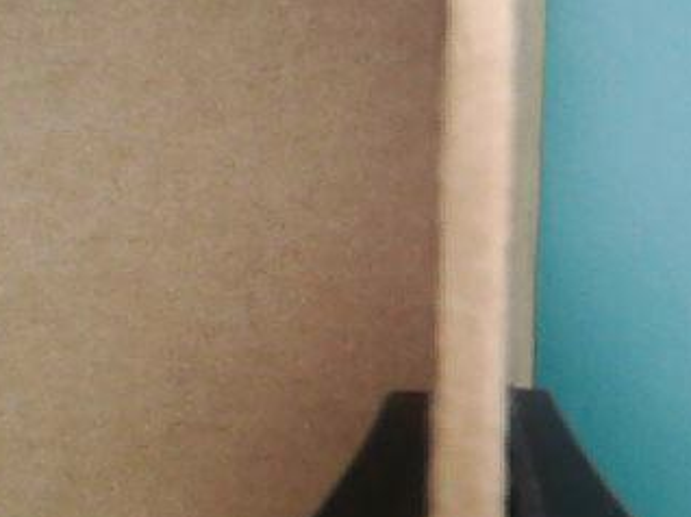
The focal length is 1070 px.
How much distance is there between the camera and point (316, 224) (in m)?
0.178

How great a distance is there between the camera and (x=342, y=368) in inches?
7.03

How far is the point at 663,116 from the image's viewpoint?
0.205 meters

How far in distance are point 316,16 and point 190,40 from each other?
21 mm

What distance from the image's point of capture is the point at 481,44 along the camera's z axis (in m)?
0.079

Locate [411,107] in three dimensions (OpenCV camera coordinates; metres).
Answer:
(0.011, -0.025, 0.174)

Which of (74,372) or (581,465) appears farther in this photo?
(74,372)

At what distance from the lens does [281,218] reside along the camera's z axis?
0.178 meters

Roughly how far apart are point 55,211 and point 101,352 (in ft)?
0.081

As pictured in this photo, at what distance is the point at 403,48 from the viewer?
0.173 metres

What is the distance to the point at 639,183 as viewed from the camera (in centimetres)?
20.6

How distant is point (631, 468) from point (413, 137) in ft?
0.266

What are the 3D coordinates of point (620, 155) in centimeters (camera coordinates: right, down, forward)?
(5.4, -2.0, 20.7)

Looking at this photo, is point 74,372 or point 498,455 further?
point 74,372

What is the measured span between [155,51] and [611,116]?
0.088m

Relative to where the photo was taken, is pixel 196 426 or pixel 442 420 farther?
pixel 196 426

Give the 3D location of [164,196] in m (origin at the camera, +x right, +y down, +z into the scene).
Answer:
(-0.030, -0.010, 0.181)

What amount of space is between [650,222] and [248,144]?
0.081 meters

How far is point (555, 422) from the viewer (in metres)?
0.110

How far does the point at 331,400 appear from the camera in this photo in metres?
0.179

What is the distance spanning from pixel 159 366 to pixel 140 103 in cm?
4.4
